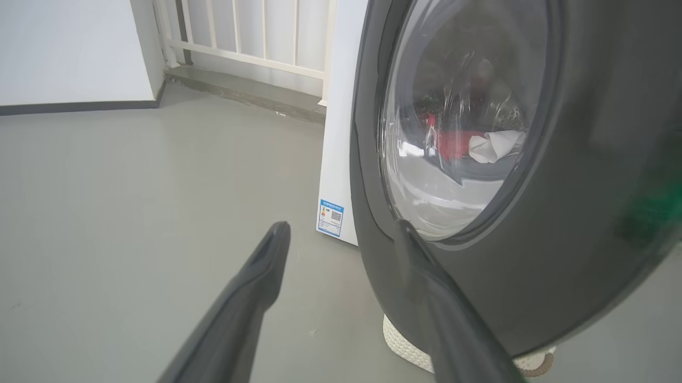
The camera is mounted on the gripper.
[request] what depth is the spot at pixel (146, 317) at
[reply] approx. 0.546 metres
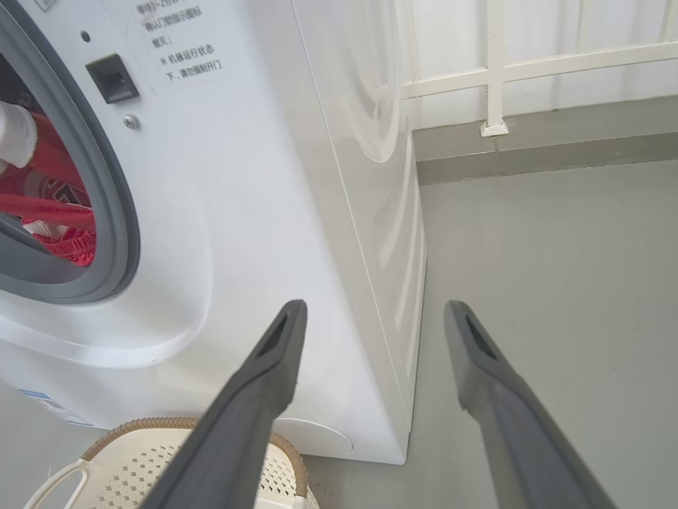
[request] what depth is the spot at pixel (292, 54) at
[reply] approx. 0.178 metres
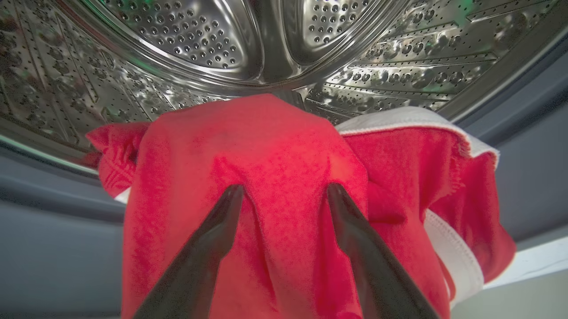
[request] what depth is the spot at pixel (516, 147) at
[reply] approx. 0.221 metres
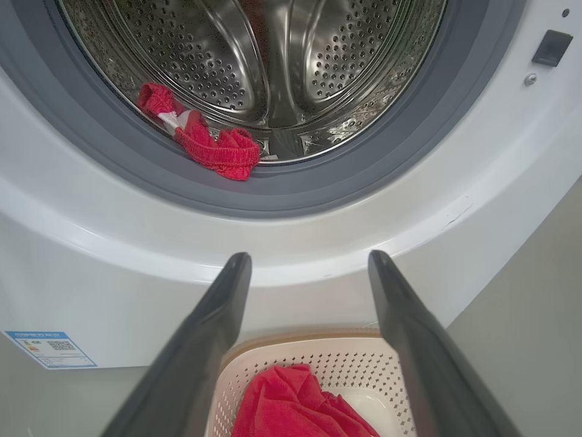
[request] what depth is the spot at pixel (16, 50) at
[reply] approx. 0.186 metres
